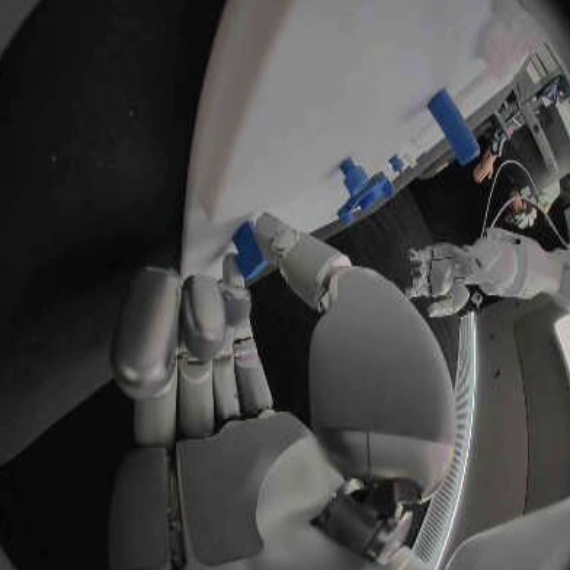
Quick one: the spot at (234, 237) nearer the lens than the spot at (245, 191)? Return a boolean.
False
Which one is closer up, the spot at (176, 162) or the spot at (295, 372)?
The spot at (176, 162)
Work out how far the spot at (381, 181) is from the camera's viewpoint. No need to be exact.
22 centimetres
